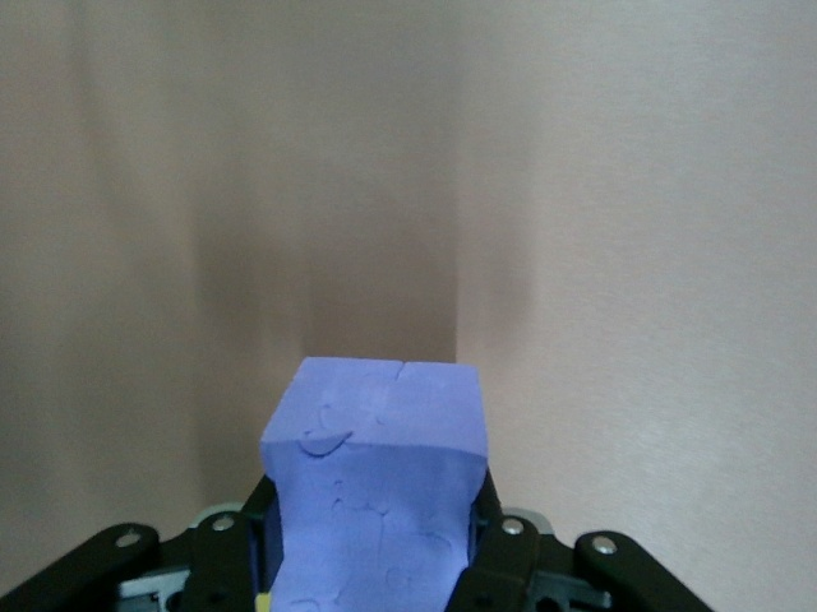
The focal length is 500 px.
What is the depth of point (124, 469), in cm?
26.7
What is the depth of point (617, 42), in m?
0.19
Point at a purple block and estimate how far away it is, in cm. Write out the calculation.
Pixel: (375, 445)
Opposite edges: (276, 485), (480, 485)
Size in the image = 480 - 276 = 204 px
Physical size ≈ 5.2 cm
Depth = focal length * physical size / size in the image = 500 * 5.2 / 204 = 12.7 cm
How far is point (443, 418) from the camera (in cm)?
13.4
